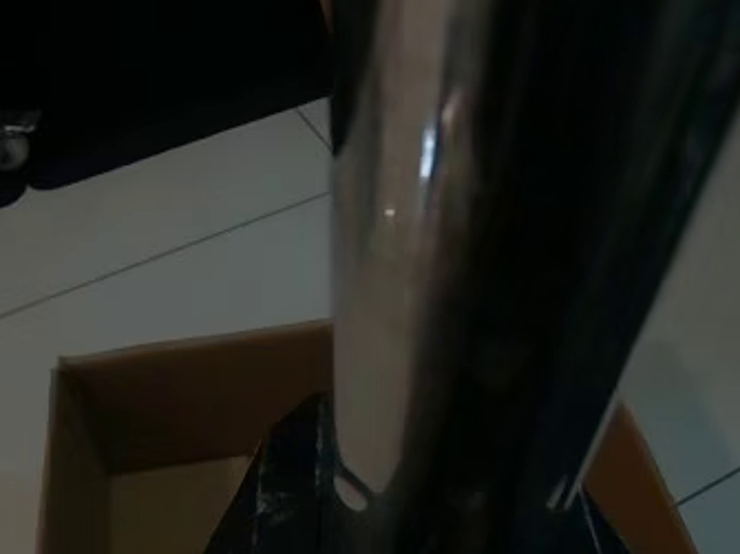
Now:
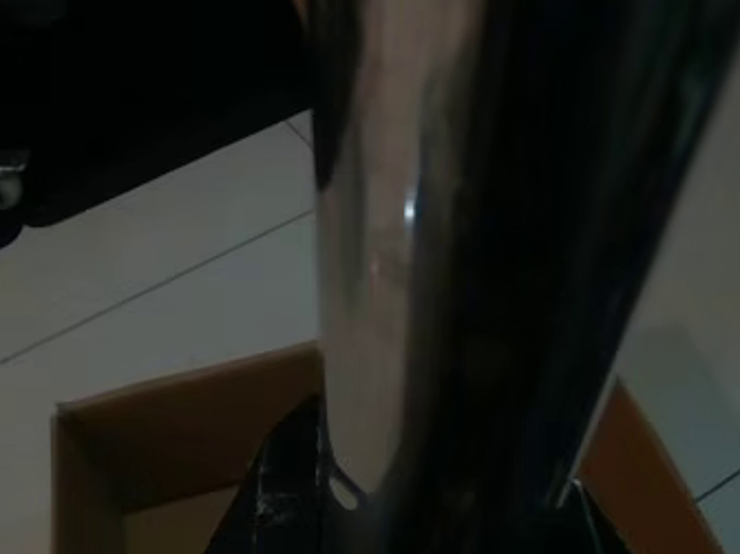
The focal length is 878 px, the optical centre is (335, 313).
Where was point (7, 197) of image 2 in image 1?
[13, 157]
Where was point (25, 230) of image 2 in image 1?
[28, 191]
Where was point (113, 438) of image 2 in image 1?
[110, 398]
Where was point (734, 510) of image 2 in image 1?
[707, 521]
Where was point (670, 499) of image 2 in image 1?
[651, 500]
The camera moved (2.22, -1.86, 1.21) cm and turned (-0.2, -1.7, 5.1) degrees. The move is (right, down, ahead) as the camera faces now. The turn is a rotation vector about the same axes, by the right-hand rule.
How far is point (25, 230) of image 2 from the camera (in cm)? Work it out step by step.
In image 1: (28, 191)
Lens distortion: small
Corrected for the turn = (28, 191) rotated by (0.2, 1.7, -5.1) degrees = (47, 215)
Parallax in x = 47 - 25 = 22 px
Pixels from centre = 47 - 335 = -288 px
Depth = (focal length * move right - pixels from centre * move ahead) / parallax = (878 * 2.22 - (-288) * 1.21) / 22 = (1949.16 - (-348.48)) / 22 = 2297.64 / 22 = 104.4 cm
